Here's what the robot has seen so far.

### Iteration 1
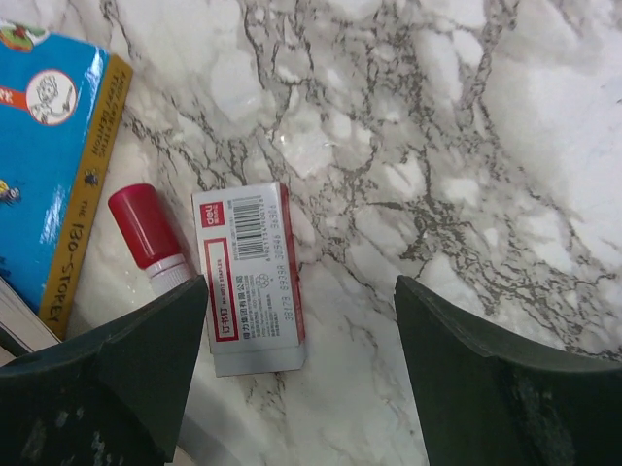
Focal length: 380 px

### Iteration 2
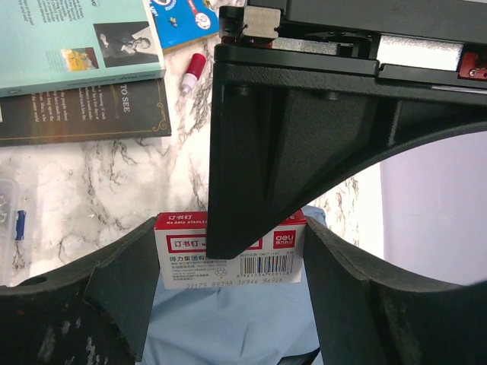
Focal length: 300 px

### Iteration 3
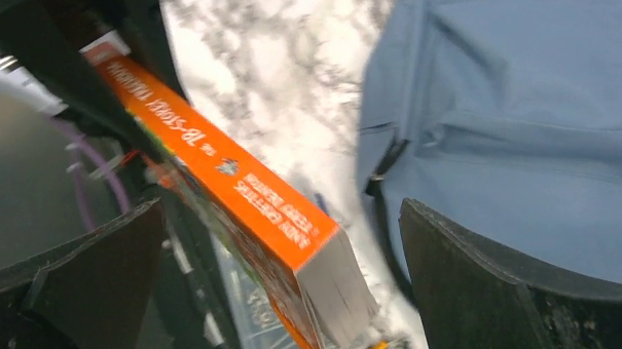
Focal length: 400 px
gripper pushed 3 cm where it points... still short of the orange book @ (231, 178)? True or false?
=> False.
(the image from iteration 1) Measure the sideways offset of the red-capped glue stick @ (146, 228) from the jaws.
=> Left by 6.4 cm.
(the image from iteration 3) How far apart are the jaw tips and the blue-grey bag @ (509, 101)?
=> 32.0 cm.
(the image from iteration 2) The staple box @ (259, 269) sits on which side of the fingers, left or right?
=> Right.
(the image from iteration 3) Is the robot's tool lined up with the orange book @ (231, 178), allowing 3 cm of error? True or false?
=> True.
